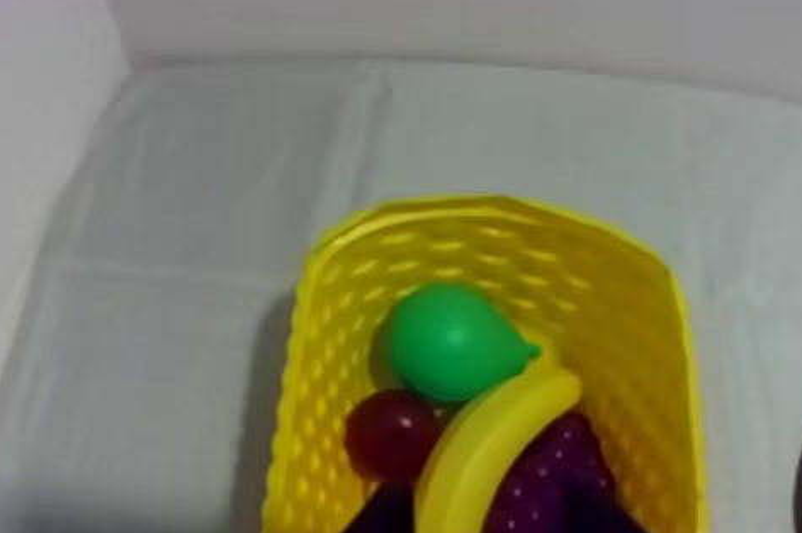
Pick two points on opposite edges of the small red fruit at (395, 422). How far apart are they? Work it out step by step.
Actual size: about 5.0 cm
Edge pixels: (368, 474), (410, 394)
Size in pixels = sqrt((410 - 368)^2 + (474 - 394)^2) = 90 px
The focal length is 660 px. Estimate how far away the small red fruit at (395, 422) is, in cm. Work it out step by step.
Depth = focal length * actual size / size in pixels = 660 * 5.0 / 90 = 36.7 cm
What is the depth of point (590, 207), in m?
0.470
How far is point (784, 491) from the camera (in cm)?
37.2
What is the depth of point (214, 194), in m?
0.482
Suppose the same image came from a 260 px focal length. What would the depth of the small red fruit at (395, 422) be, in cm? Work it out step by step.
Depth = focal length * actual size / size in pixels = 260 * 5.0 / 90 = 14.4 cm
